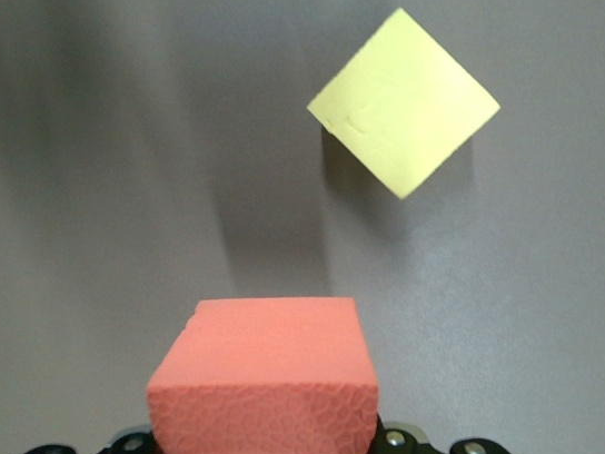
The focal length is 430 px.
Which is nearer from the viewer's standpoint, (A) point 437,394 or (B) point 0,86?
(A) point 437,394

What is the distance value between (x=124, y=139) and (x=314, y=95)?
126 mm

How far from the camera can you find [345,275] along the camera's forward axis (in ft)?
0.87

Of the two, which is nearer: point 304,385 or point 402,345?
point 304,385

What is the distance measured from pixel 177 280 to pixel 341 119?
0.516ft

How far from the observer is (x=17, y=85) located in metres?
0.29

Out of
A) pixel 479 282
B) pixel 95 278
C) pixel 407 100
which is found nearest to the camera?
pixel 407 100

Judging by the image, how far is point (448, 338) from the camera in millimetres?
259

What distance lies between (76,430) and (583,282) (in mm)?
356

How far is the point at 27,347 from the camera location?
31.0 centimetres

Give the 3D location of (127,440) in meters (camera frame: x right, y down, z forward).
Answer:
(-0.047, 0.057, 0.112)

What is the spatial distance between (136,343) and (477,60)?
0.914 feet

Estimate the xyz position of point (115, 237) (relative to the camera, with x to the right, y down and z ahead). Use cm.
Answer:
(-12.6, 0.7, 28.8)

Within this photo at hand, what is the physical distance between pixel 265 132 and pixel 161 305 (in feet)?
0.44

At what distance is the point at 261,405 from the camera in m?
0.11

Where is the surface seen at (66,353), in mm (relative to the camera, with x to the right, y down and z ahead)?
(-170, 91, 305)

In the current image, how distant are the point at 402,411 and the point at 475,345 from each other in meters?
0.06

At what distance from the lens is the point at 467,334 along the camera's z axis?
0.26 meters

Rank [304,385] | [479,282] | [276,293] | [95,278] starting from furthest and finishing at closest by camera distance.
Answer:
[95,278] → [276,293] → [479,282] → [304,385]

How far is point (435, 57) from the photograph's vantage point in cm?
18.8

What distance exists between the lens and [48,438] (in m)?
0.32

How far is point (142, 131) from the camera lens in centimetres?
27.6

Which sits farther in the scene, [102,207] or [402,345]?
[102,207]
